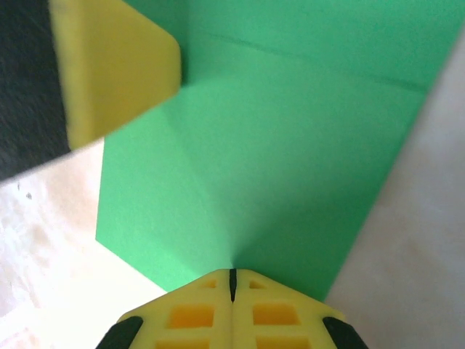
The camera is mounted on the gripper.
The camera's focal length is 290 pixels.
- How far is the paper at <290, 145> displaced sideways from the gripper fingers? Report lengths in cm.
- 1.5 centimetres to the right
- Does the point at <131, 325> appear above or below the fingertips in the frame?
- below
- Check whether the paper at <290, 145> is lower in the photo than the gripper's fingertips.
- no
